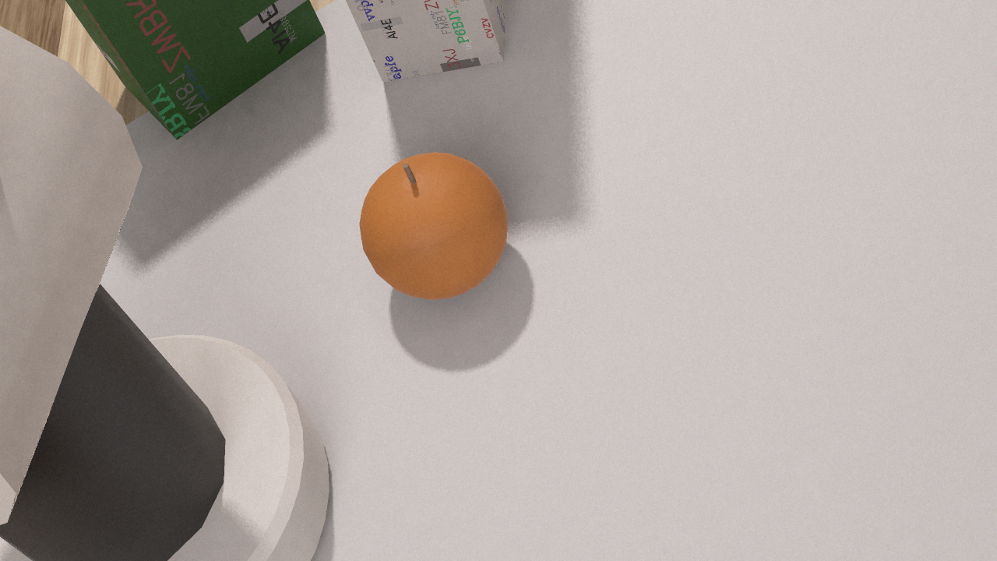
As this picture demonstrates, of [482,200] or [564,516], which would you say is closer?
[564,516]

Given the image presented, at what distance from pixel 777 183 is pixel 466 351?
0.152m

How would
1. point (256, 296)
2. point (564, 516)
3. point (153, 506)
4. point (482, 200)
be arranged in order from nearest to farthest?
point (153, 506)
point (564, 516)
point (482, 200)
point (256, 296)

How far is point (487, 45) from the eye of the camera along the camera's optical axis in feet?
1.944

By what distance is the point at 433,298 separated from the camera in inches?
19.71

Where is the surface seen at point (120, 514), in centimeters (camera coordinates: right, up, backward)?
(-12.9, -8.0, -40.6)

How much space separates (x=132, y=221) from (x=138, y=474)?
0.228 m

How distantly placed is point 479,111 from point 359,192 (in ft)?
0.235

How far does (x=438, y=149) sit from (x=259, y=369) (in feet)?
0.511

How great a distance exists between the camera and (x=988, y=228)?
471 mm

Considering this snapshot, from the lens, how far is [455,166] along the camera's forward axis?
49.1 cm

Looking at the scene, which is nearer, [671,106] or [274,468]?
[274,468]

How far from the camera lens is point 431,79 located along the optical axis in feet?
1.993

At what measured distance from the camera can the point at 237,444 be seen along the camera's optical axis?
0.458 meters

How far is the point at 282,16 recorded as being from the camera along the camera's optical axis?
2.060ft

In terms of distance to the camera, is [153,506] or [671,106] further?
[671,106]

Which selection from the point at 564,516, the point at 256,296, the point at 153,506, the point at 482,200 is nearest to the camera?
the point at 153,506

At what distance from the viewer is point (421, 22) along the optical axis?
1.909ft

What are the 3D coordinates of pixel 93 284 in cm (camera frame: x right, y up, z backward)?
(-12.4, -0.1, -36.3)

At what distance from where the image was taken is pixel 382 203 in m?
0.486

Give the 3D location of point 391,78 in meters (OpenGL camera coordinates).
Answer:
(-0.055, 0.104, -0.612)

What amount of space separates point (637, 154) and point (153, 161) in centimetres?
25.9
